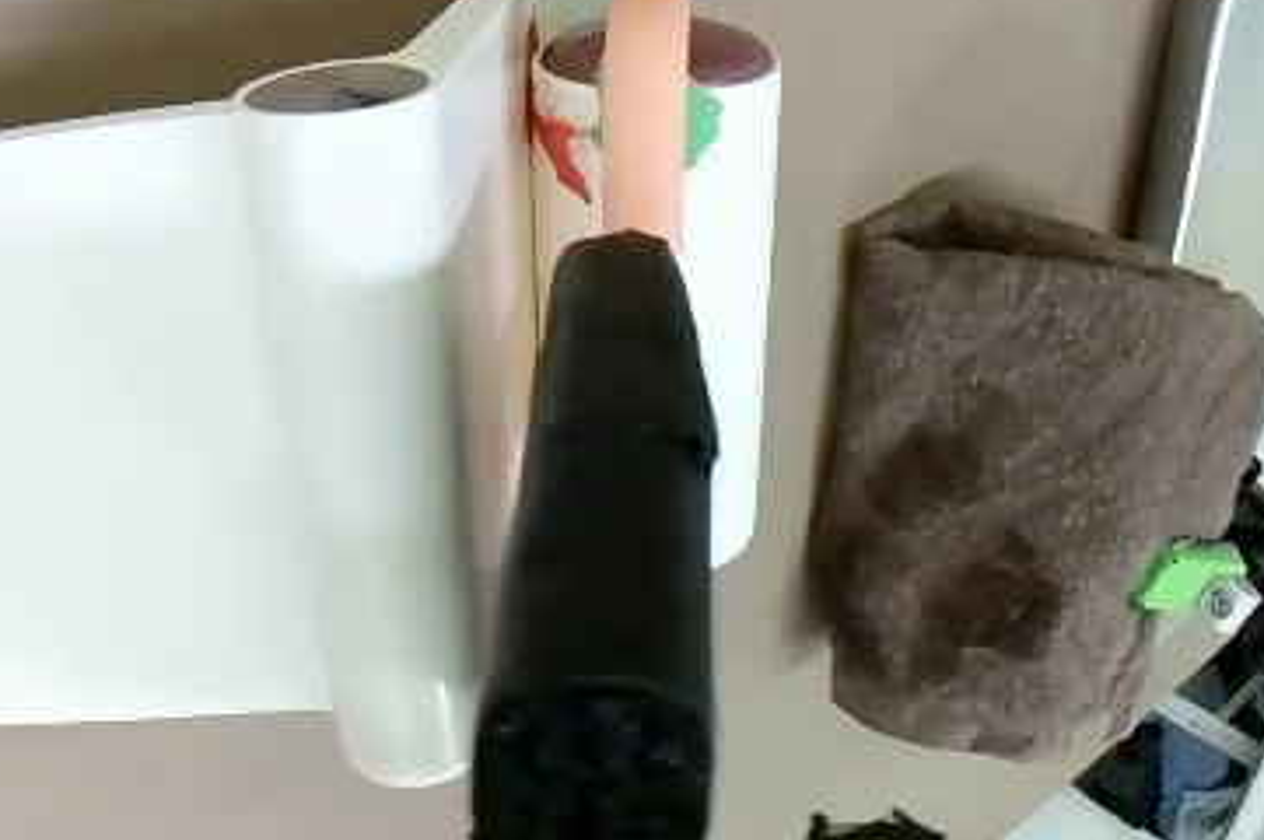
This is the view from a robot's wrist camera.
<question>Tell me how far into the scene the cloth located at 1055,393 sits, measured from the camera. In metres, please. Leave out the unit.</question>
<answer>0.337</answer>
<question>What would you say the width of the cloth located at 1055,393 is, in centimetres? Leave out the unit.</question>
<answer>12.3</answer>
